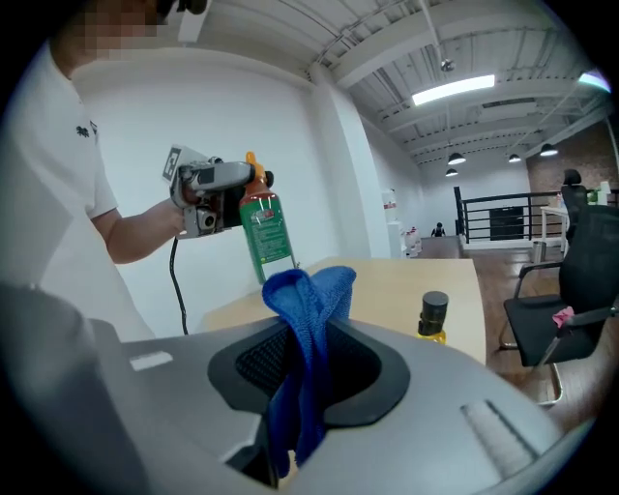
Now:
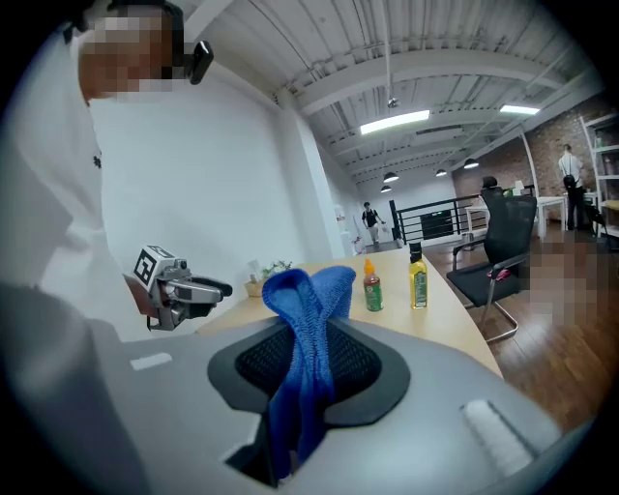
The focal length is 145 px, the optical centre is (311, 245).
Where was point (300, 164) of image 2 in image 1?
[337, 145]
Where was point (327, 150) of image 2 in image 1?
[379, 126]
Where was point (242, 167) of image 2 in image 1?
[266, 155]
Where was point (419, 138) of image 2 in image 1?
[487, 113]
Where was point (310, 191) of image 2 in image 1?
[349, 176]
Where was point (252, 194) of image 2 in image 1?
[278, 183]
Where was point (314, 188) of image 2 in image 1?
[354, 171]
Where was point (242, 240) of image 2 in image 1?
hidden
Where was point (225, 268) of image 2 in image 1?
[242, 260]
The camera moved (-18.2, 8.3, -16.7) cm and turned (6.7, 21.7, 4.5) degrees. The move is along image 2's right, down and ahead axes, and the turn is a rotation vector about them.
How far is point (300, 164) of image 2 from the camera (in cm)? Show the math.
In image 1: (337, 145)
Lens distortion: too large to triangulate
Estimated depth ≈ 146.8 cm
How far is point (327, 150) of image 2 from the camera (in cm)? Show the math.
In image 1: (379, 126)
Lens distortion: too large to triangulate
Estimated depth ≈ 306.0 cm
